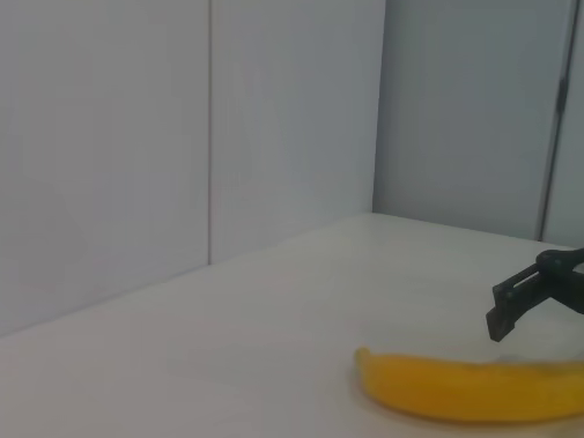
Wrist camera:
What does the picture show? A yellow, banana-like object lies on a white surface beside a dark gripper finger, with plain pale panels behind.
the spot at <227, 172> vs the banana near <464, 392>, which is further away The spot at <227, 172>.
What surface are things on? A plain white tabletop
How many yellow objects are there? Just one
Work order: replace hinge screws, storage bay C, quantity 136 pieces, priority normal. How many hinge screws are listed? The work order lists 136 pieces.
